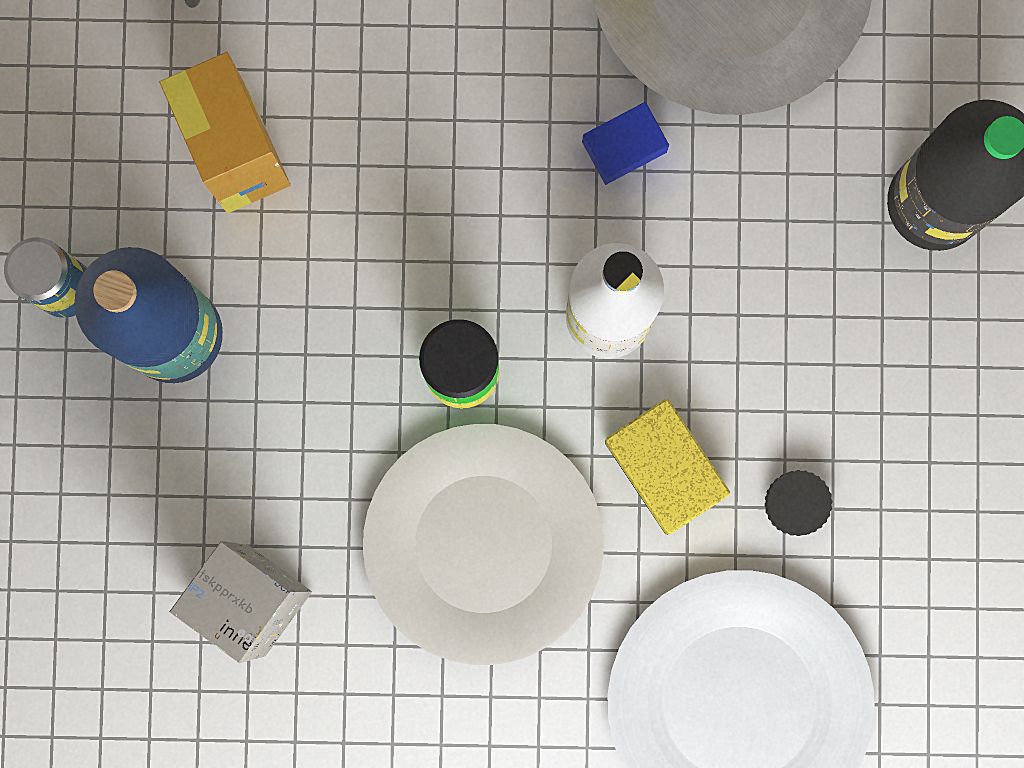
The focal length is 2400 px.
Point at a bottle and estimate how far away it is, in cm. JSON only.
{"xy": [960, 176], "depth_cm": 187.2}
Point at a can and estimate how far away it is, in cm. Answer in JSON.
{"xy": [44, 275], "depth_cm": 198.8}
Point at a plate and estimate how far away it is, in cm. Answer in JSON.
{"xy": [483, 544], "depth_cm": 209.7}
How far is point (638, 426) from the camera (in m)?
2.069
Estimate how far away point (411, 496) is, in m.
2.095
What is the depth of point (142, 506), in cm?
210.5
